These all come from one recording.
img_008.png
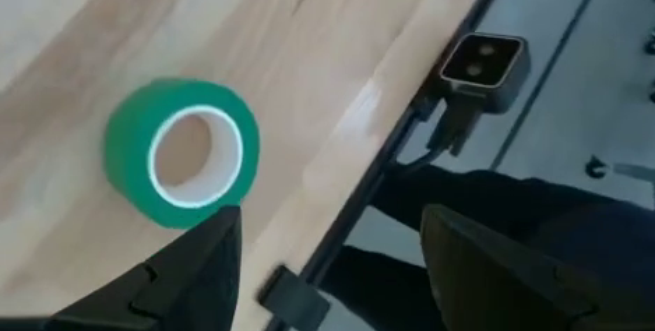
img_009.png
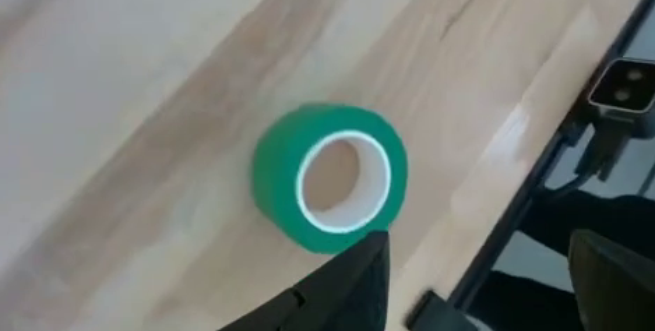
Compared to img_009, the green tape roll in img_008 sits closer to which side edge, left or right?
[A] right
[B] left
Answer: B
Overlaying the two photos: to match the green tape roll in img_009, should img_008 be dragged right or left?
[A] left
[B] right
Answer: B
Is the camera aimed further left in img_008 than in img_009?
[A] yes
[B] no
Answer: B
